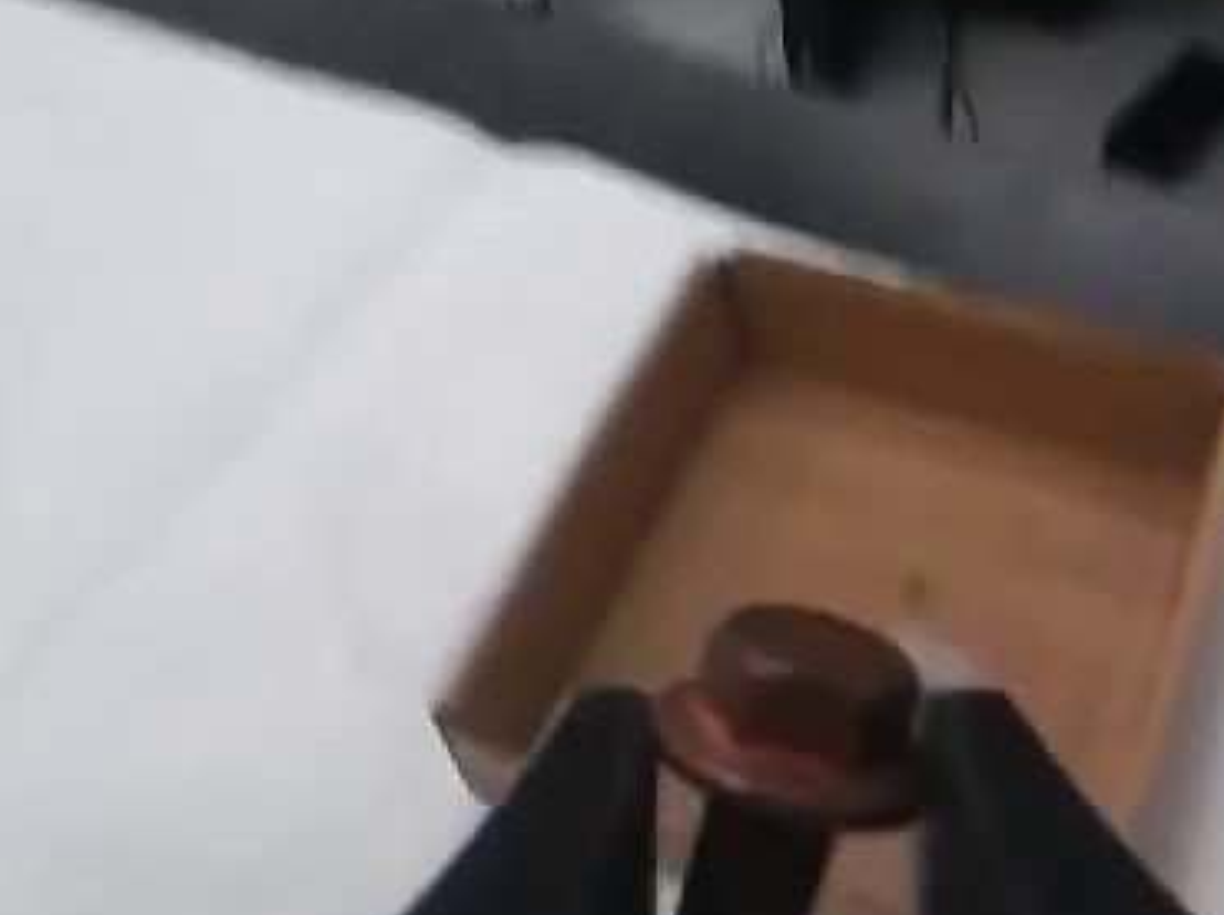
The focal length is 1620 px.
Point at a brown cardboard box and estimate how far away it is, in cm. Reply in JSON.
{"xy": [980, 482], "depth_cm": 45.3}
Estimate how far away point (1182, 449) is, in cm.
44.1
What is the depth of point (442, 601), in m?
0.441
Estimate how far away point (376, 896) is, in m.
0.388
